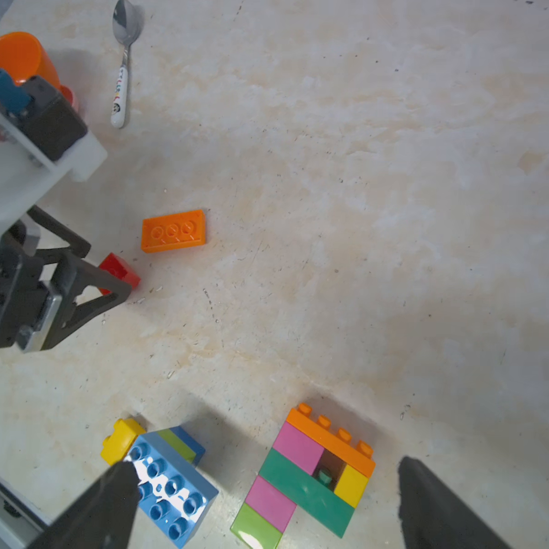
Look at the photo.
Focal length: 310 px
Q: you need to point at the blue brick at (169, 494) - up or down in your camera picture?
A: Down, as the camera sees it.
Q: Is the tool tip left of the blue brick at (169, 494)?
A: Nope.
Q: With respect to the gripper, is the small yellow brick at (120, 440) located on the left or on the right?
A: I'm going with left.
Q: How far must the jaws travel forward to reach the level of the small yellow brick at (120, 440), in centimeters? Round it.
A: Still 11 cm.
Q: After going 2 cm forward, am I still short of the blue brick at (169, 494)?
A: Yep.
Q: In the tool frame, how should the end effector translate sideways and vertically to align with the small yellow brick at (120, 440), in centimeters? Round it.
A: Shift 12 cm to the left and 13 cm down.
